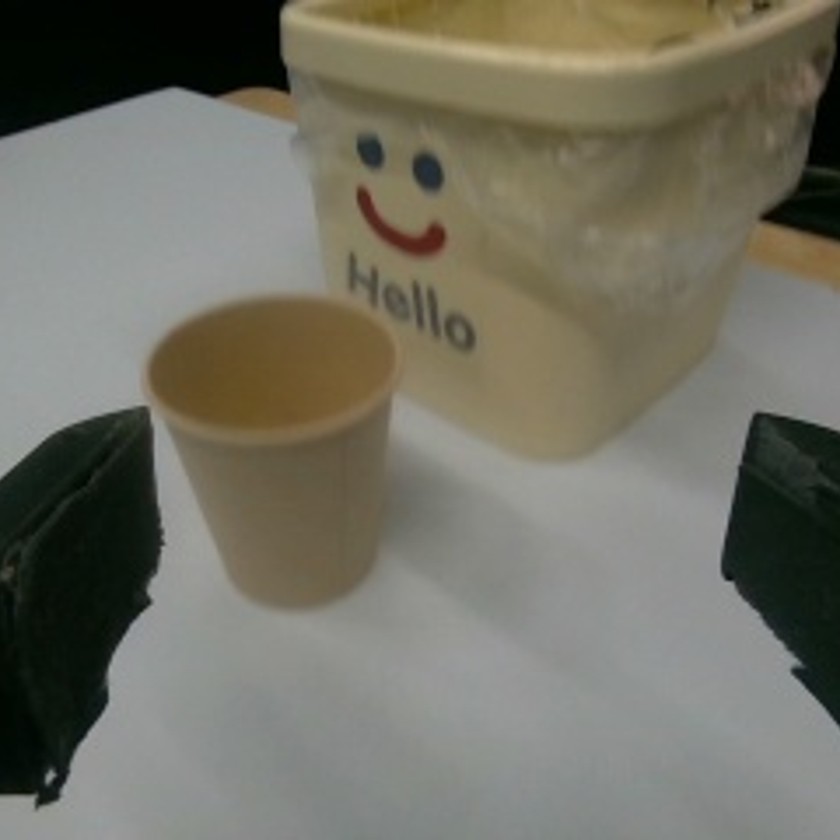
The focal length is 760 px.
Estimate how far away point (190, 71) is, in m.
0.773
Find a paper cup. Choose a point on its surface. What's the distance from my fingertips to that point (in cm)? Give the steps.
Where the fingertips would meet: at (426, 463), depth ~ 11.2 cm
Paper cup: at (271, 372), depth ~ 25.8 cm
Ahead = object depth - fingertip depth = 25.8 - 11.2 = 14.6 cm
Right of the fingertips ~ -4.1 cm
Down from the fingertips ~ -2.2 cm
Distance = sqrt(ahead**2 + right**2 + down**2) = sqrt(14.6**2 + (-4.1)**2 + (-2.2)**2) = 15.3 cm
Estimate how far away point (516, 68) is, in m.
0.209
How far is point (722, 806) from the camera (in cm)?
19.5
